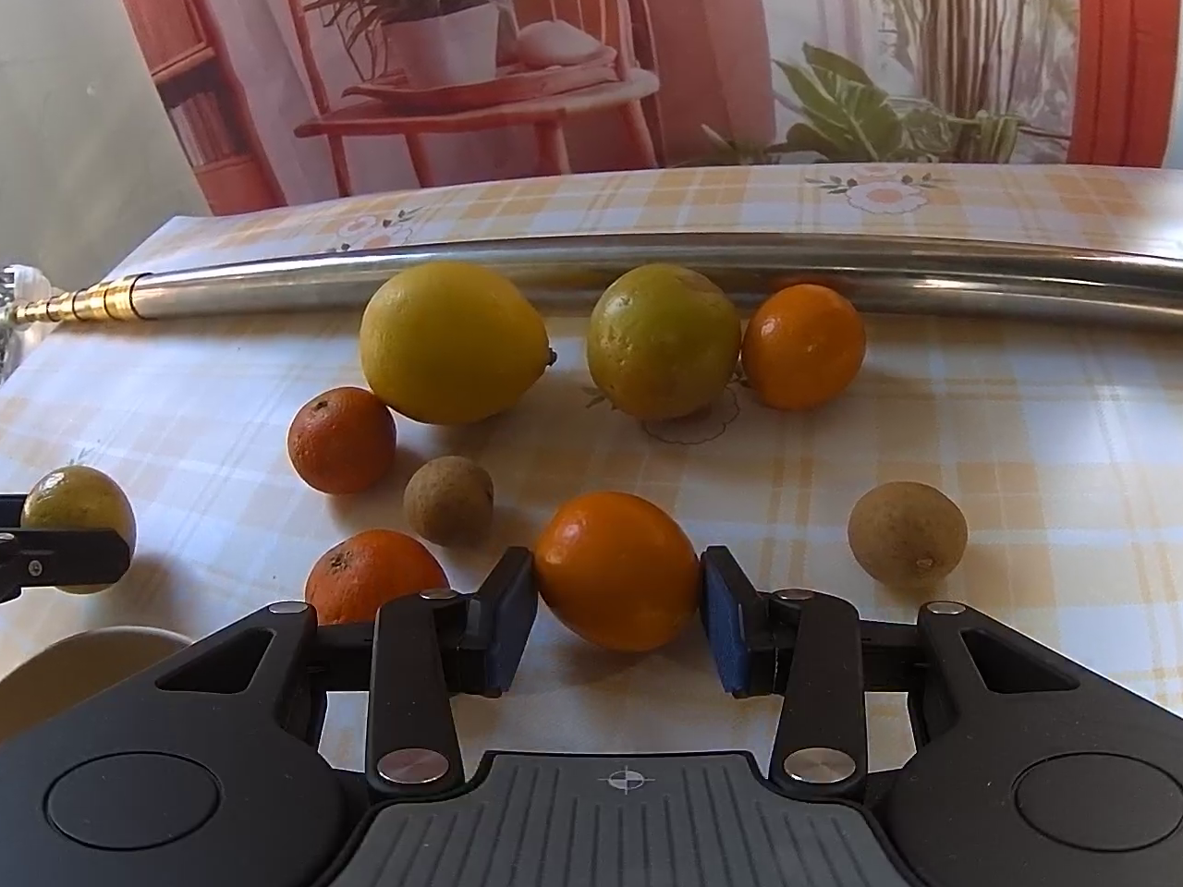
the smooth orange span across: 3.5 cm.
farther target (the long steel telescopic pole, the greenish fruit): The long steel telescopic pole.
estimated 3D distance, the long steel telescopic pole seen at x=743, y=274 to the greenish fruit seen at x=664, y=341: 5.8 cm.
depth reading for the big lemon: 21.0 cm.
